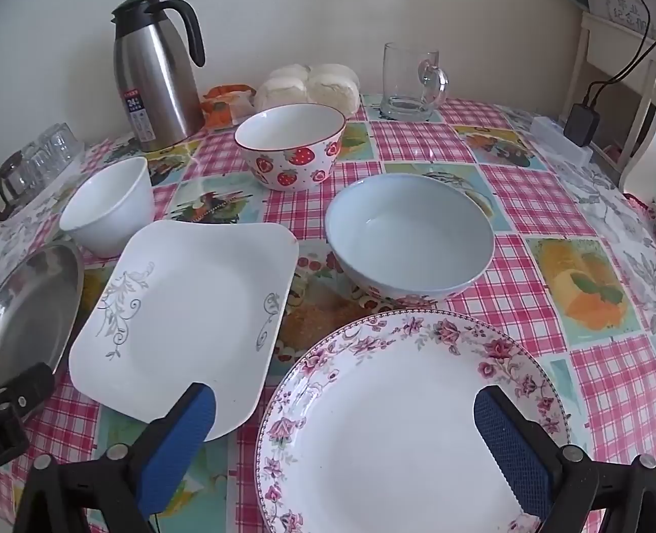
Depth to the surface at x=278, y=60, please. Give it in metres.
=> Maybe 0.487 metres.
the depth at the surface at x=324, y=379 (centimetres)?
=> 17.6 centimetres or so.
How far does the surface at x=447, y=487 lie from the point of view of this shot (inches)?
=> The surface at x=447, y=487 sits about 5.3 inches away.
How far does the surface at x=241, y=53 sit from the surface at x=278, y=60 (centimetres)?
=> Best guess: 7.3 centimetres.
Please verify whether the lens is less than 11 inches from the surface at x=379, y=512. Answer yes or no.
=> yes
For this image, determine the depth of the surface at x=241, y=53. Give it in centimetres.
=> The depth is 46.9 centimetres.
